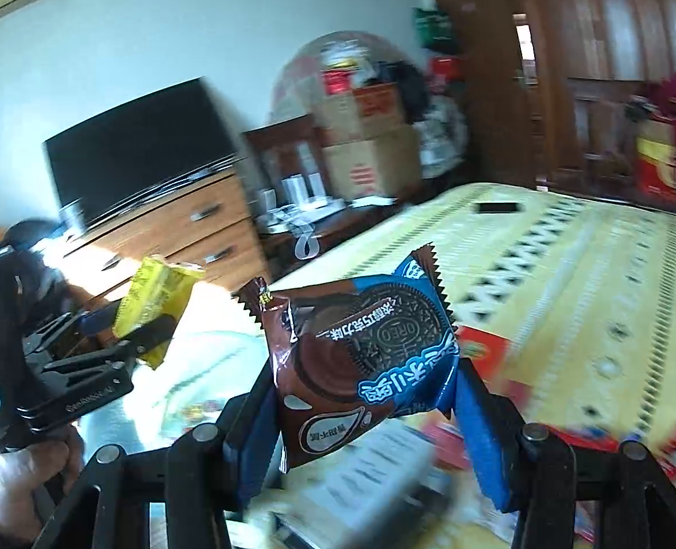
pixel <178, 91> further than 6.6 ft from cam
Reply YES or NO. NO.
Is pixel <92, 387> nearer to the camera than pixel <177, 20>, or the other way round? Closer: pixel <92, 387>
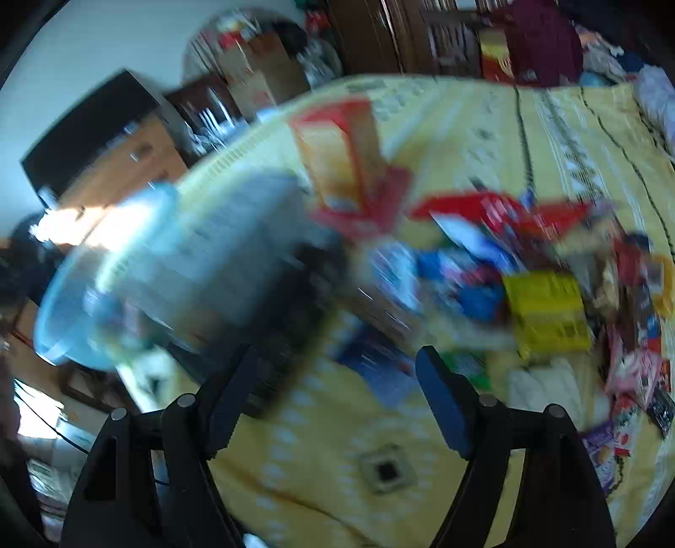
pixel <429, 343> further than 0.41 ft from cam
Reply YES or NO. YES.
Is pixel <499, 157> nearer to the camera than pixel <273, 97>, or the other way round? Closer: pixel <499, 157>
